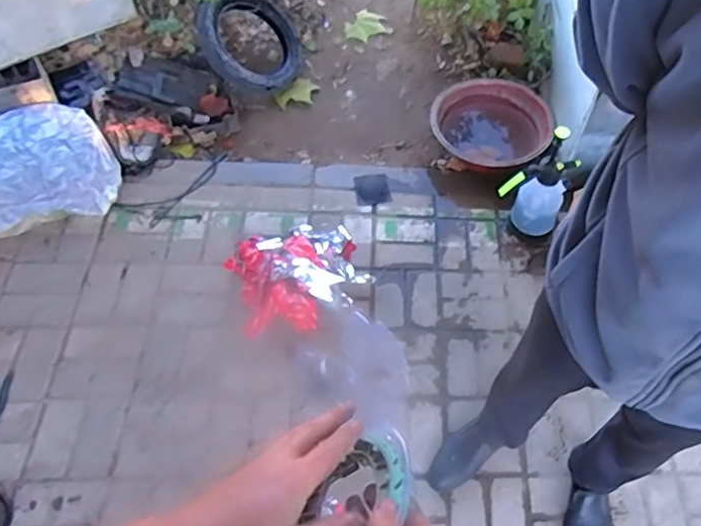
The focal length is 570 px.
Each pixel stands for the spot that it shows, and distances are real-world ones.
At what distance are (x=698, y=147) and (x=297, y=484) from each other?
0.378 m

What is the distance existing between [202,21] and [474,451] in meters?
1.575

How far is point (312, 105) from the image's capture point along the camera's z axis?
6.755 ft

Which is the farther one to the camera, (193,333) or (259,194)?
(259,194)

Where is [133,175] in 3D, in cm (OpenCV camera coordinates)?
(-63.7, -26.3, 187.8)

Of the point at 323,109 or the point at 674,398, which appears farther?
the point at 323,109

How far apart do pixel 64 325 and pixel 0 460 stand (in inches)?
13.52

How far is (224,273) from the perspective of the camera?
1.685 m

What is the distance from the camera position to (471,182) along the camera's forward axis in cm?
179.5

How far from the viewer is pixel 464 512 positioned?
1.305m

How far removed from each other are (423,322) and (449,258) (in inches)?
8.66

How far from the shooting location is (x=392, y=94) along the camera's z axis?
205.0cm

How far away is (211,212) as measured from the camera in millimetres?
1799

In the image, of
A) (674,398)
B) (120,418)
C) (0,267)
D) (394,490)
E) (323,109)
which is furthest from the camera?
(323,109)

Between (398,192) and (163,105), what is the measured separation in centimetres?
79.3

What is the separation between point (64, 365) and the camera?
1.570m

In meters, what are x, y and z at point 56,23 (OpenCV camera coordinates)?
(-0.741, -0.617, 1.654)

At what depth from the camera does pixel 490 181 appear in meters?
1.772

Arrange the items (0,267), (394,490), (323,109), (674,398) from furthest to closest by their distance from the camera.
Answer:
(323,109)
(0,267)
(674,398)
(394,490)

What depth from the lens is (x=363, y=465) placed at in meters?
0.493

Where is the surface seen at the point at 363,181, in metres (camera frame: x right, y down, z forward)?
(0.052, -0.257, 1.838)

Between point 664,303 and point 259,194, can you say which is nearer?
point 664,303

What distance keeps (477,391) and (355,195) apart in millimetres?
715
